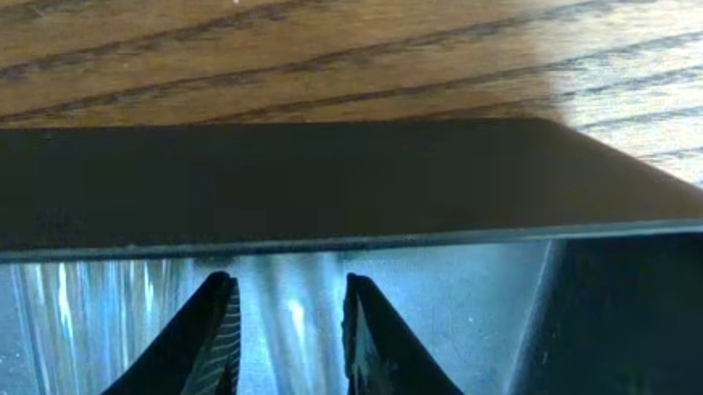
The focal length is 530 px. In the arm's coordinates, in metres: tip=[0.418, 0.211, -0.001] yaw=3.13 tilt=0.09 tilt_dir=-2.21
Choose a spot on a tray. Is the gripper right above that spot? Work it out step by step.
Tray: at (262, 192)
Where the gripper would land: (289, 276)
Error right in the image ≈ -0.005 m
Error up in the image ≈ 0.035 m
Image right, in the arm's axes = (cos(yaw), sin(yaw)) = (cos(3.13), sin(3.13)) = (-1.000, 0.012)
Image up, in the arm's axes = (-sin(yaw), cos(yaw)) = (-0.012, -1.000)
Move = error right * image right + error up * image up = -0.005 * (-1.000, 0.012) + 0.035 * (-0.012, -1.000) = (0.005, -0.035) m
New position = tip + move = (0.418, 0.211) + (0.005, -0.035) = (0.423, 0.176) m
Length of the move = sqrt(0.005^2 + (-0.035)^2) = 0.035 m
Lined up (within 0.02 m)? 0.035 >= 0.02, so no
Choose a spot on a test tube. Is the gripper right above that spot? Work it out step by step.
Test tube: at (295, 337)
Where the gripper would land: (289, 276)
Error right in the image ≈ 0.002 m
Error up in the image ≈ -0.017 m
Image right, in the arm's axes = (cos(yaw), sin(yaw)) = (cos(3.13), sin(3.13)) = (-1.000, 0.012)
Image up, in the arm's axes = (-sin(yaw), cos(yaw)) = (-0.012, -1.000)
Move = error right * image right + error up * image up = 0.002 * (-1.000, 0.012) + (-0.017) * (-0.012, -1.000) = (-0.002, 0.017) m
New position = tip + move = (0.418, 0.211) + (-0.002, 0.017) = (0.416, 0.228) m
Length of the move = sqrt((-0.002)^2 + 0.017^2) = 0.017 m
Lined up (within 0.02 m)? 0.017 < 0.02, so yes
